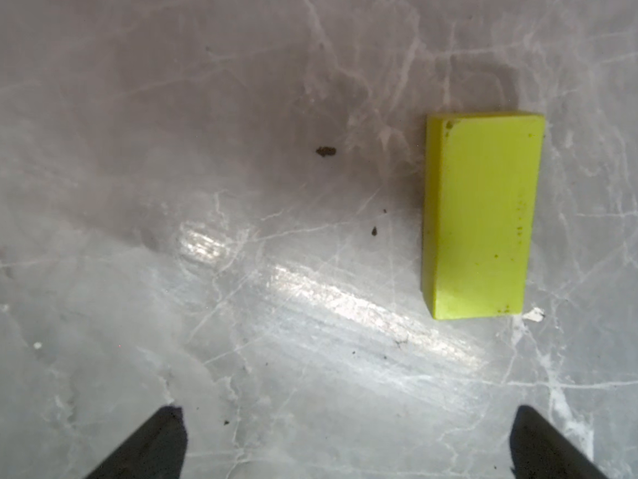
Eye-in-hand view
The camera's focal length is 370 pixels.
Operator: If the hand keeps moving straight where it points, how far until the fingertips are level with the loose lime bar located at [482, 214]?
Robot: Approx. 3.8 cm
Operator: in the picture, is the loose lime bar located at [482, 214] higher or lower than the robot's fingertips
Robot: Higher
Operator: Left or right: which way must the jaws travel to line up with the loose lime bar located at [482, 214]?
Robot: Right
